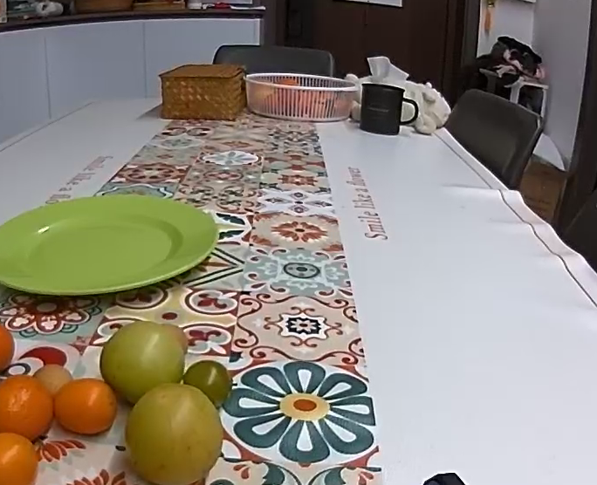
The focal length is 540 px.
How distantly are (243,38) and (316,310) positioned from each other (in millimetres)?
1839

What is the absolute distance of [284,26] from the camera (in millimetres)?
2397

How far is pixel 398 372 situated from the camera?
353 mm

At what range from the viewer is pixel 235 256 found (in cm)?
49.2

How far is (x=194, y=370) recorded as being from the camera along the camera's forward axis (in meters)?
0.294

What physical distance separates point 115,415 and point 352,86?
995mm

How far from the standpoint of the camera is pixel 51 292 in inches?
14.44

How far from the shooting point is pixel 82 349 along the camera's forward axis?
0.340 meters

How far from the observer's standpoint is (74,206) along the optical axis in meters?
0.535

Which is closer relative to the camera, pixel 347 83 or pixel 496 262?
pixel 496 262

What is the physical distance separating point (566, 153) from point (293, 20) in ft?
4.443

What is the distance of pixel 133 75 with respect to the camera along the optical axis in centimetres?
206.0

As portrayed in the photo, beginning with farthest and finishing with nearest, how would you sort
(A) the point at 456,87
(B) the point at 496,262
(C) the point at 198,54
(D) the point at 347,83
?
(A) the point at 456,87 > (C) the point at 198,54 > (D) the point at 347,83 > (B) the point at 496,262

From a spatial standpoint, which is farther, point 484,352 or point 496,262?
point 496,262

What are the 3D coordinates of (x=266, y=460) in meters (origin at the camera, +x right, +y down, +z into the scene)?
(-0.014, 0.114, 0.268)

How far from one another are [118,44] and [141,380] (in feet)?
6.716

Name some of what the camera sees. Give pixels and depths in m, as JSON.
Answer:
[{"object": "fruit", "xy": [91, 406], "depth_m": 0.258}]

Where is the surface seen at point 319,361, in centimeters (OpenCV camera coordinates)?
(1.5, 7.9, 35.6)
